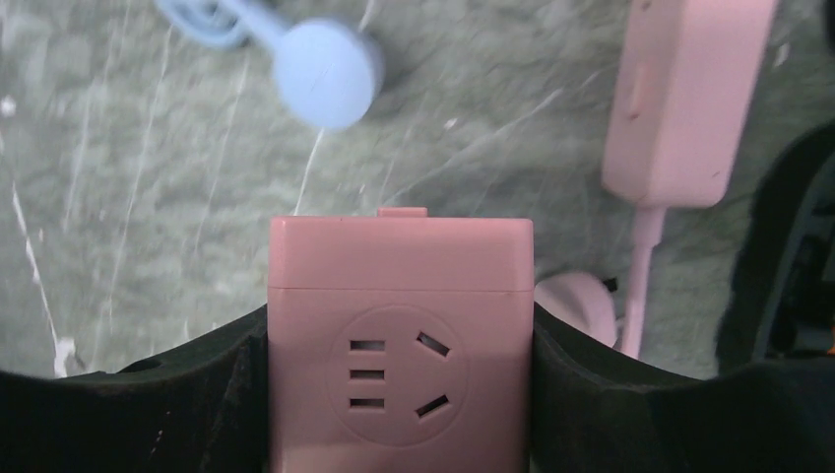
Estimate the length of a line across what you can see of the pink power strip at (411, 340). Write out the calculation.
Actual span ≈ 5.6 cm
Opposite edges: (269, 340), (531, 340)
Span in the image = 531 - 269 = 262 px
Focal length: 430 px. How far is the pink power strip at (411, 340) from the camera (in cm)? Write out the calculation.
Depth = focal length * actual span / span in the image = 430 * 5.6 / 262 = 9.2 cm
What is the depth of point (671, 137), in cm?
13.5
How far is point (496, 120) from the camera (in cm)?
17.8
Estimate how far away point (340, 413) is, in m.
0.09
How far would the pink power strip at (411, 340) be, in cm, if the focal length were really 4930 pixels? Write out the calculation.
Depth = focal length * actual span / span in the image = 4930 * 5.6 / 262 = 105.4 cm
